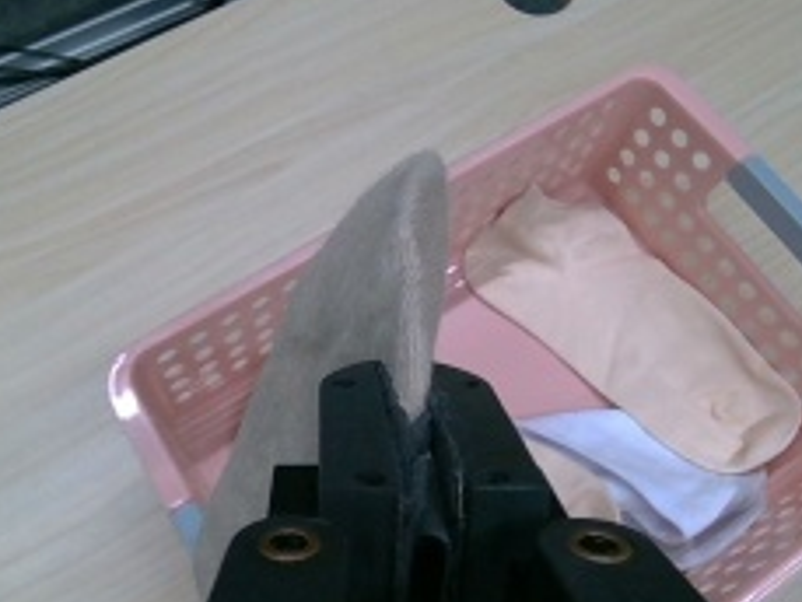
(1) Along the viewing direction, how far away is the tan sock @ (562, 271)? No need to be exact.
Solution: 40 centimeters
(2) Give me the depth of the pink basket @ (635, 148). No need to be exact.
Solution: 38 centimeters
